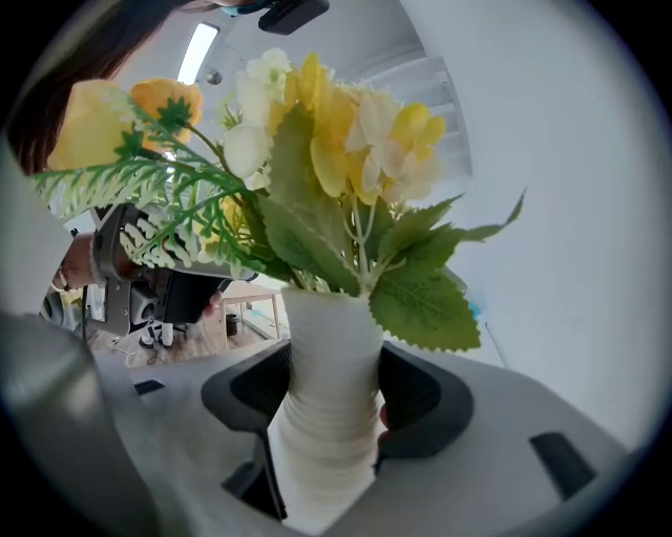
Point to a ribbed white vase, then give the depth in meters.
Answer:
(333,336), 0.067 meters

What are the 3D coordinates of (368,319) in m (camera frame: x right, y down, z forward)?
(0.014, 0.023, 0.068)

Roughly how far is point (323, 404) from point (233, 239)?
0.317 feet

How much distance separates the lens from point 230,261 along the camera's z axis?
0.069 meters

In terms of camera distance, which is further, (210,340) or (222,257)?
(210,340)

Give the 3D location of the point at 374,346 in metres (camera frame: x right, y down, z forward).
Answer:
(0.018, 0.040, 0.073)

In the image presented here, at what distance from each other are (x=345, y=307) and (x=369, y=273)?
0.062 feet

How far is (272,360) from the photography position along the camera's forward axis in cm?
6.9

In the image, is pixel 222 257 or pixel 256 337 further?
pixel 256 337

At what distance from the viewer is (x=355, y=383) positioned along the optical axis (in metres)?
0.071

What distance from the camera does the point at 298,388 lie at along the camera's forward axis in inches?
2.91

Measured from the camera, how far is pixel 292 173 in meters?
0.059

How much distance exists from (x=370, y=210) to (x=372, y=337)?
0.059 metres

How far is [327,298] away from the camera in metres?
0.066

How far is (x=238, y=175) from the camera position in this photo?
0.196ft

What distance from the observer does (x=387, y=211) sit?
68 mm

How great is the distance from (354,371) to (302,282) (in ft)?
0.169
